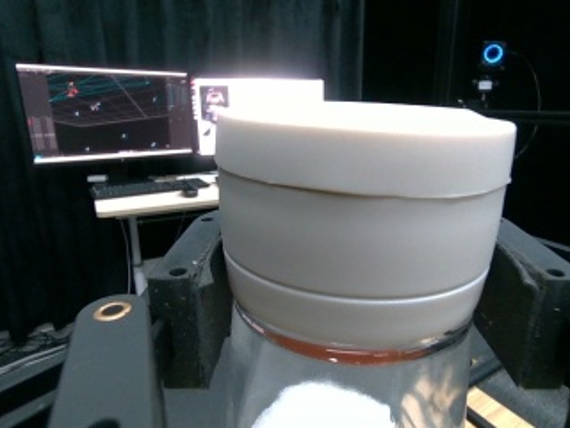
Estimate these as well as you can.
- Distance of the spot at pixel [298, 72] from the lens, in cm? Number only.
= 225.9
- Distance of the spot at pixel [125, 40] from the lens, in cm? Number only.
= 184.5
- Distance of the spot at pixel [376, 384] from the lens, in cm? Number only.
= 6.6
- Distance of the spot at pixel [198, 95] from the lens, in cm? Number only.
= 186.9
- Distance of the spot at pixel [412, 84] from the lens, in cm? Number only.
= 143.5
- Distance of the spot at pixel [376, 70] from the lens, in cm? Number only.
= 154.2
